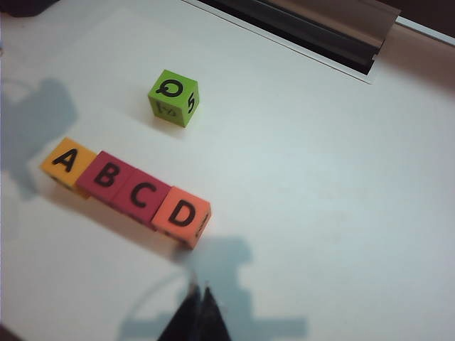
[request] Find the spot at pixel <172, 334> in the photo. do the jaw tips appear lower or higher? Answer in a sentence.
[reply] In the photo, the jaw tips appear higher than the spot at pixel <172, 334>.
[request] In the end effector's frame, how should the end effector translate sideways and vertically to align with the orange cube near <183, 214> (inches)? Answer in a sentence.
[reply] In the gripper's own frame, pointing the fingers straight at the orange cube near <183, 214> calls for a shift of 2.0 inches to the left and 6.2 inches down.
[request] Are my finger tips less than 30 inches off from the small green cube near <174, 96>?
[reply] Yes.
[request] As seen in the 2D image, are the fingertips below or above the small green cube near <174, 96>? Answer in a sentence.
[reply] In the 2D image, the fingertips are below the small green cube near <174, 96>.
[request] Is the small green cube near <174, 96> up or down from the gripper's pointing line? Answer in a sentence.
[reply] For pointing at the small green cube near <174, 96>, the required vertical shift in the tool frame is down.
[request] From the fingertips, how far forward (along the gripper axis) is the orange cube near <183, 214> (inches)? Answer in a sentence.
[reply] It's 9.0 inches.
